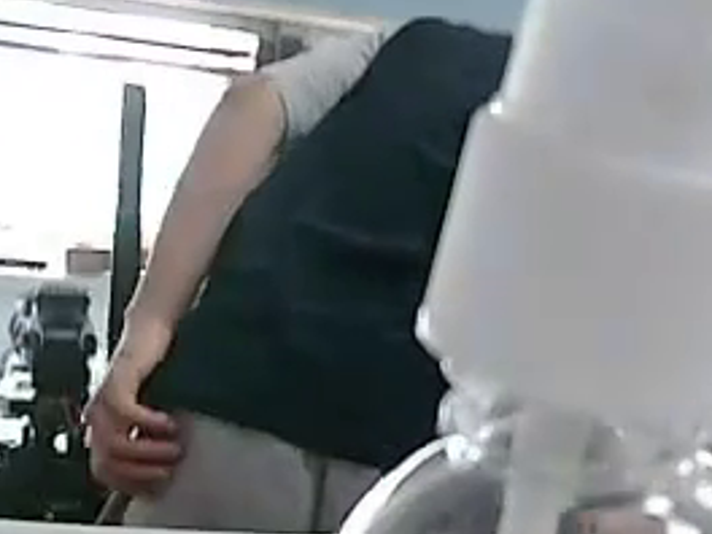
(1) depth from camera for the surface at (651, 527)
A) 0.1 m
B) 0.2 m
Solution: A)
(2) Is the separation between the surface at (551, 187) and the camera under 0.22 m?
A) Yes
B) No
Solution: A)
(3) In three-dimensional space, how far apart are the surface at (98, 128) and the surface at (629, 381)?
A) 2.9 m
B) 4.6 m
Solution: A)
